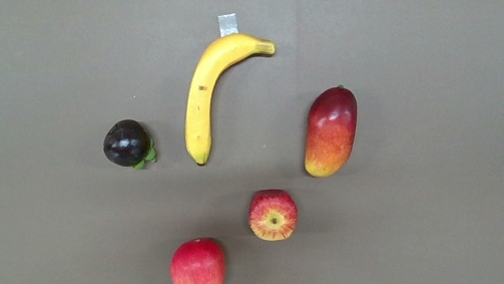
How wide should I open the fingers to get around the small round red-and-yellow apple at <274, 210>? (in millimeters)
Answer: Approx. 62 mm
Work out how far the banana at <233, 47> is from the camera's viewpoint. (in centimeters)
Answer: Approx. 50.5 cm
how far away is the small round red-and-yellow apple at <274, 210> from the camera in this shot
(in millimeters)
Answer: Approx. 502 mm
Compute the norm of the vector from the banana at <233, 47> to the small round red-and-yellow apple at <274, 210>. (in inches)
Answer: Approx. 8.5 in
